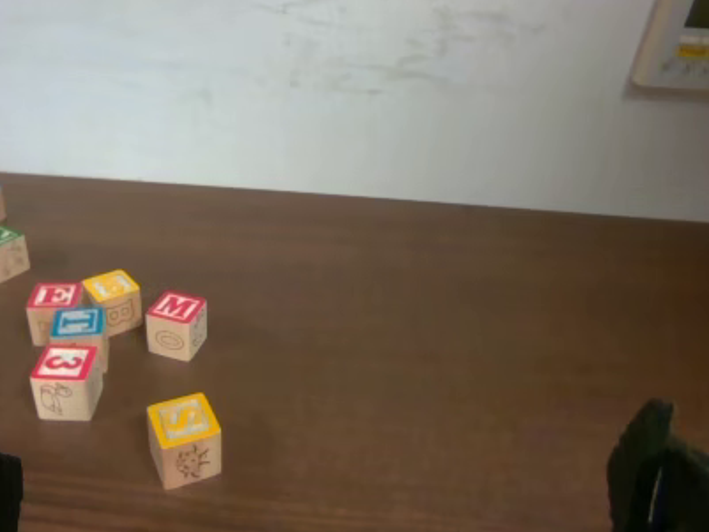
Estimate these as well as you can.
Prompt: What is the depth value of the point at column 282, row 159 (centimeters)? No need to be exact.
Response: Estimated at 61 cm.

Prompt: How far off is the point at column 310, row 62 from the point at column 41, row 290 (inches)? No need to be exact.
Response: Roughly 13 in.

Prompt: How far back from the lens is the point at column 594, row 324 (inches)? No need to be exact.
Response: Approximately 19 in.

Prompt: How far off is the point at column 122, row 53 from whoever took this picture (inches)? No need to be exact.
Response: Close to 21 in.

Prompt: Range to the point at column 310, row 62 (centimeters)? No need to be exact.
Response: 56 cm from the camera.

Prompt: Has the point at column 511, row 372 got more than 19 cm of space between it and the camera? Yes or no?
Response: Yes.

